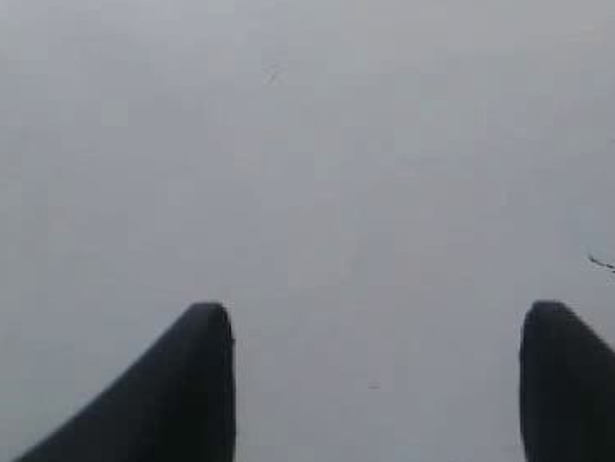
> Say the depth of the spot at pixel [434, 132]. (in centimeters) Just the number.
39.7
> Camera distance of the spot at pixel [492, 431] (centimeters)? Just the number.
26.3
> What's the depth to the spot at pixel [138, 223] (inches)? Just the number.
15.8
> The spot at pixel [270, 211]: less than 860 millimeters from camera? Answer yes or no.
Yes
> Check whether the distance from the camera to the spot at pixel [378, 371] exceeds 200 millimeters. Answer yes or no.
Yes
